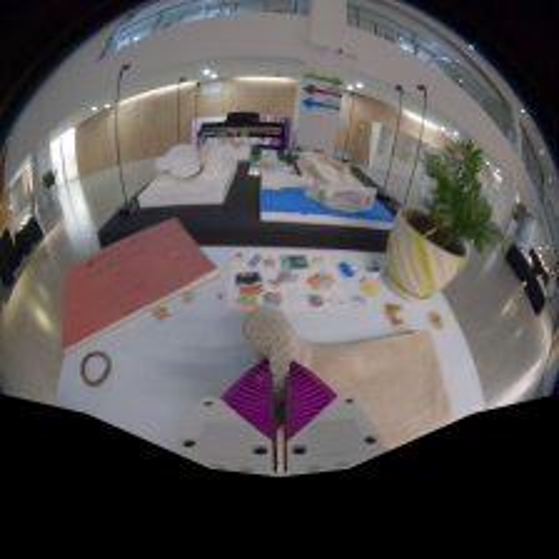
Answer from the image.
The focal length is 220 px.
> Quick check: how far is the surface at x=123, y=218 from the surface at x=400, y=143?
6040 millimeters
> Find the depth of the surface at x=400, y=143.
4138 millimeters
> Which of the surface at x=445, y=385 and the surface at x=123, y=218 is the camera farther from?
the surface at x=123, y=218
